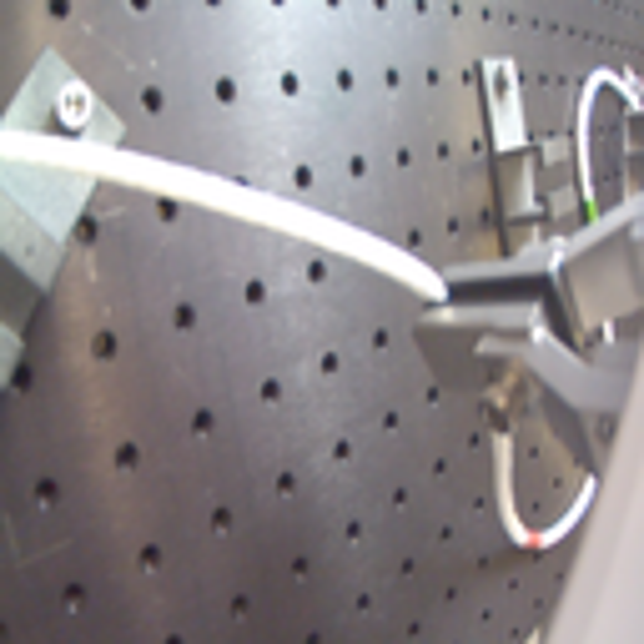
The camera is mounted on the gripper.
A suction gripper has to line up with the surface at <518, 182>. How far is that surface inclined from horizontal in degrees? 0°.
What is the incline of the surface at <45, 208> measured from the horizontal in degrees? 4°.
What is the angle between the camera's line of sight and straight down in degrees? 36°.
